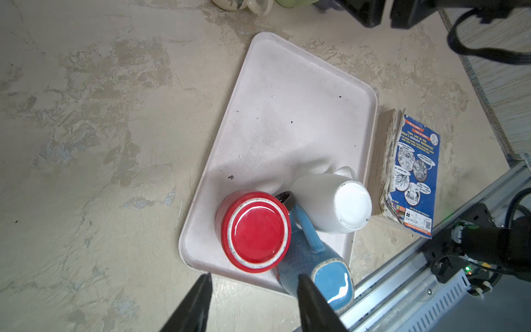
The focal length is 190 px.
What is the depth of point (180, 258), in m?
0.262
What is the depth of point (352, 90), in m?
0.371
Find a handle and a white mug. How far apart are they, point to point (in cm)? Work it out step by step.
Handle: at (312, 238), depth ≈ 22.1 cm
White mug: at (332, 197), depth ≈ 21.6 cm
Gap across the image ≈ 5.1 cm
Depth gap = 22.1 − 21.6 = 0.5 cm
Straight-line distance = √(gap across the image² + depth gap²) = √(5.1² + 0.5²) = 5.1 cm
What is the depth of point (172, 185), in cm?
27.3
